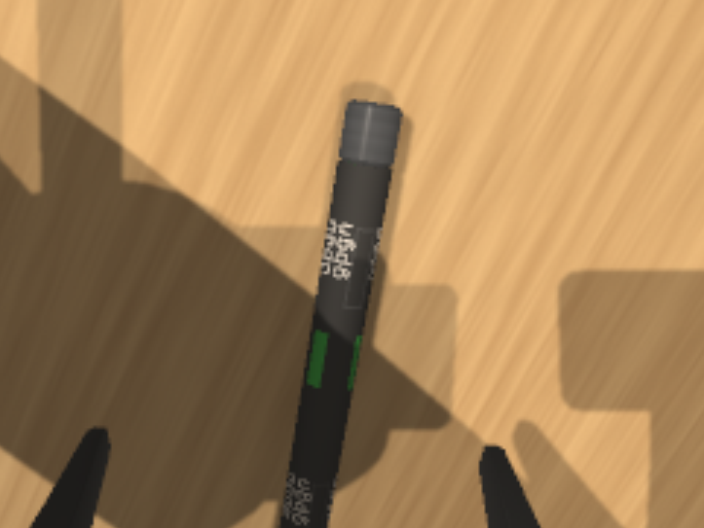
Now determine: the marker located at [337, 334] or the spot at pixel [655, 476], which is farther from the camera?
the spot at pixel [655, 476]
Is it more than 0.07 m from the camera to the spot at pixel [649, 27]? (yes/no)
yes
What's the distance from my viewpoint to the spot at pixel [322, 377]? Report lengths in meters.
approx. 0.163 m
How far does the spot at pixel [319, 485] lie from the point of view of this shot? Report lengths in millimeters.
approx. 168 mm
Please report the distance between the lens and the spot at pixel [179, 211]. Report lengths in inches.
approx. 6.4 in
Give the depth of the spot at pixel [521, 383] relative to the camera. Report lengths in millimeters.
approx. 183 mm
